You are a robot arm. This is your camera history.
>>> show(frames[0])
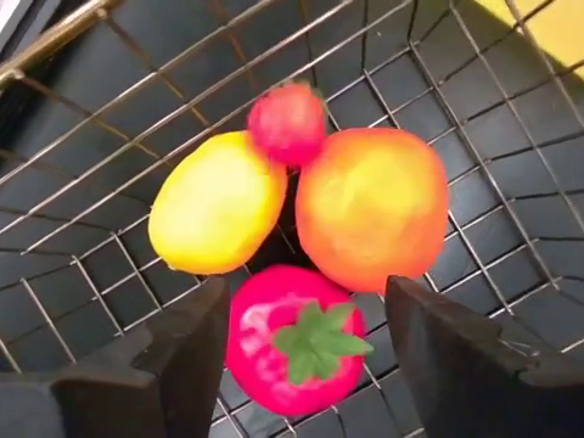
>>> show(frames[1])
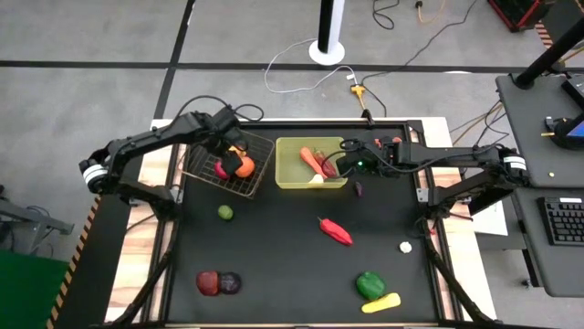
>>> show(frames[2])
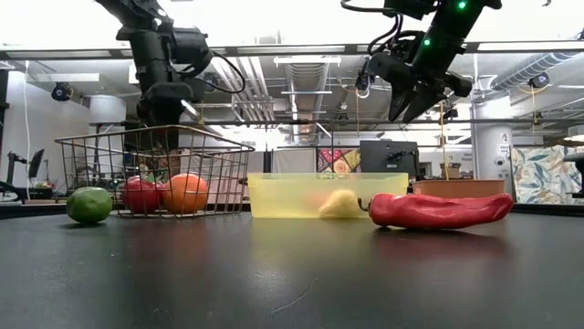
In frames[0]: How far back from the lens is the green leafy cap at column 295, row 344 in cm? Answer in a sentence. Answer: I'd say 16.5 cm.
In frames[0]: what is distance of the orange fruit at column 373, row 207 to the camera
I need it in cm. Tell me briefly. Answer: Depth: 15.8 cm.
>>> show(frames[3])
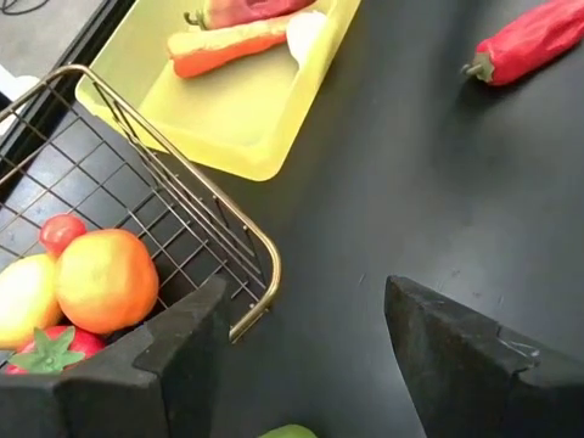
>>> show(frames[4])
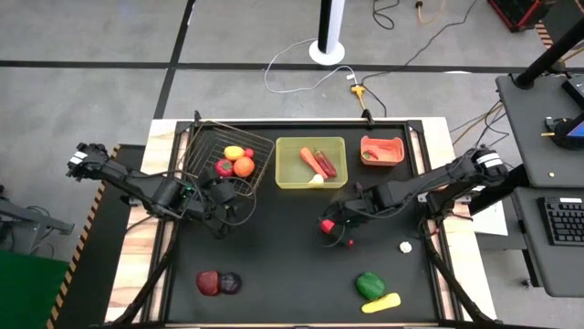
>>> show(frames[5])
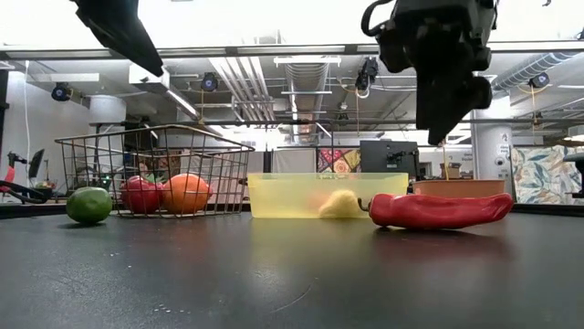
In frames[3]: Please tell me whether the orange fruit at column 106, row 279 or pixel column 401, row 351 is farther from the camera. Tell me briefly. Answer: the orange fruit at column 106, row 279
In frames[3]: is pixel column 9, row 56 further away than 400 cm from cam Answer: nope
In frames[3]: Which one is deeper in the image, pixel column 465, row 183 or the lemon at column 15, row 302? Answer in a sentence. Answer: The more distant is pixel column 465, row 183.
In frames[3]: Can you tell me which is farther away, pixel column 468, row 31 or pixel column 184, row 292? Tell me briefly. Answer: Farther: pixel column 468, row 31
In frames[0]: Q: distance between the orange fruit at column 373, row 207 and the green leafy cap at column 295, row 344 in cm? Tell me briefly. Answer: Looks like 6.6 cm.
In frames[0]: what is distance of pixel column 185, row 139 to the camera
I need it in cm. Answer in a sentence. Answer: That's 22.8 cm.
